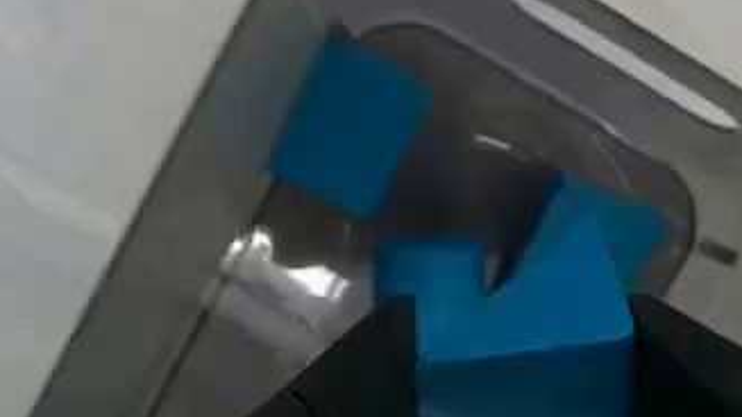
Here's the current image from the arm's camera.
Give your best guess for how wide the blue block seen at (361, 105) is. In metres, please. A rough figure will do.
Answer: 0.03
